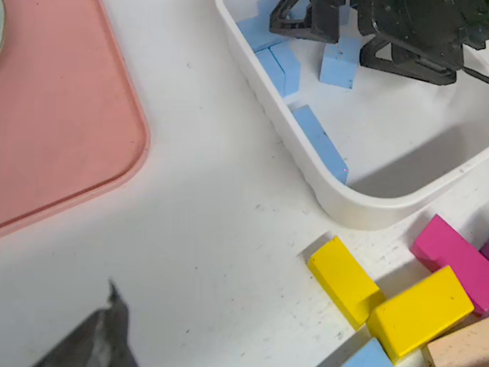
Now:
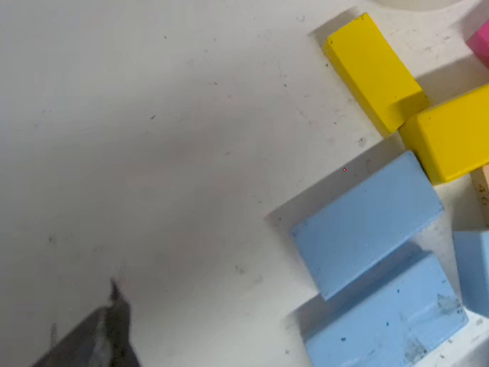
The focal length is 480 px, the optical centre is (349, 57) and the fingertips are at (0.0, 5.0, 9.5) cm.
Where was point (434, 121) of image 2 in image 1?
[388, 311]
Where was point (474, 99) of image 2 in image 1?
[414, 292]
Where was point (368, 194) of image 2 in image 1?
out of view
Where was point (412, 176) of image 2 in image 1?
[377, 357]
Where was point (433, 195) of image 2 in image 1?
out of view
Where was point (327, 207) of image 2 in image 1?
out of view
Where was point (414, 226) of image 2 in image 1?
out of view
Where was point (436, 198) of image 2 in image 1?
out of view
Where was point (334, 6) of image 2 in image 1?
[314, 232]
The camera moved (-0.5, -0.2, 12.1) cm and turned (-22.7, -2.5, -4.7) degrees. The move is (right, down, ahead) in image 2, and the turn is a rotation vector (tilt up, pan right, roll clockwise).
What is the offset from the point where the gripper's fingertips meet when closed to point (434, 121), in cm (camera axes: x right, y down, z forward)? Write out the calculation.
Match in image 1: (388, 311)
Lens distortion: small, but non-square pixels can throw off triangulation
Estimated depth: about 19.8 cm
Right of the camera = (x - centre x) * depth / focal length = (434 - 349) * 19.8 / 480 = 3.5 cm
Down from the camera = (y - centre y) * depth / focal length = (121 - 57) * 19.8 / 480 = 2.6 cm
From the fingertips = (right, down, depth) - fingertips = (3.5, 2.6, 19.8) - (0.0, 5.0, 9.5) = (3.5, -2.4, 10.3) cm
Between the fingers? no
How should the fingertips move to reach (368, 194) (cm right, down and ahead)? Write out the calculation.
Match in image 1: out of view, so can't triangulate
Estimated depth: about 19.8 cm
Right of the camera: about 0.8 cm
Down from the camera: about 5.3 cm
From the fingertips = (right, down, depth) - fingertips = (0.8, 5.3, 19.8) - (0.0, 5.0, 9.5) = (0.8, 0.3, 10.3) cm
Between the fingers? no
